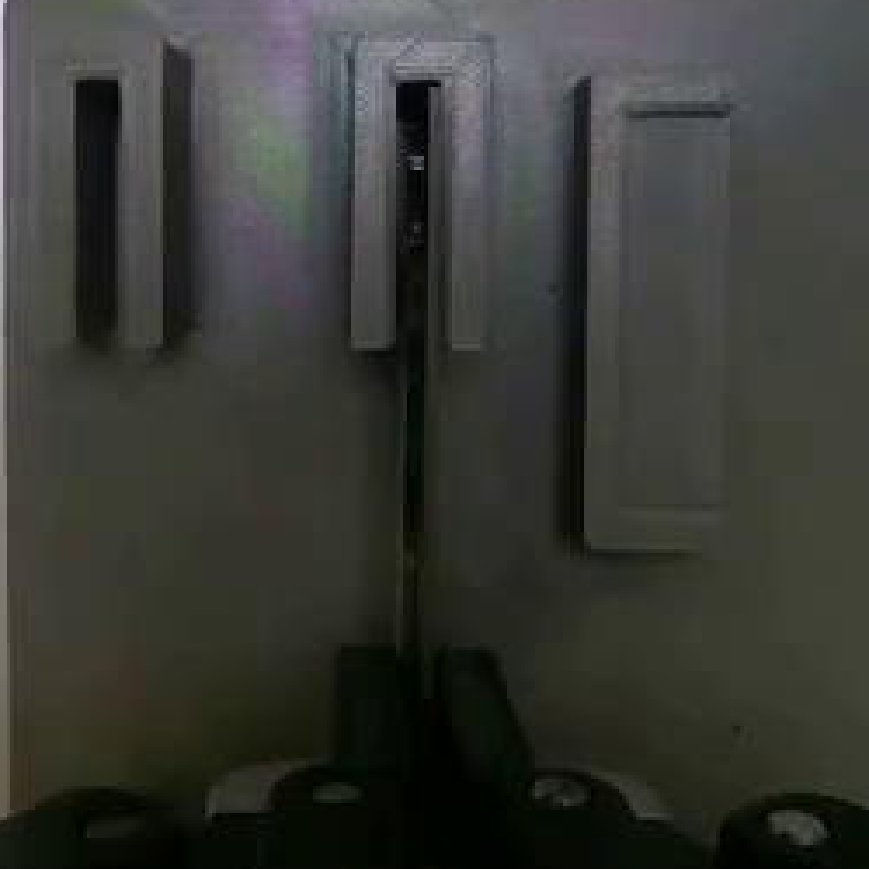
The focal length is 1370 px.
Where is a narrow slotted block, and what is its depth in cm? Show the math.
Position in the image: (655, 133)
Opposite edges: (655, 78), (655, 550)
Size in pixels = 550 − 78 = 472 px
Actual size ≈ 5.7 cm
Depth = focal length × actual size / size in pixels = 1370 × 5.7 / 472 = 16.5 cm
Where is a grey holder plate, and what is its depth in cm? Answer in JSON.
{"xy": [863, 279], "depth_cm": 17.4}
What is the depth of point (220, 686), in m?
0.18
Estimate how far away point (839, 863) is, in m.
0.10
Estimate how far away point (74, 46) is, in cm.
15.4
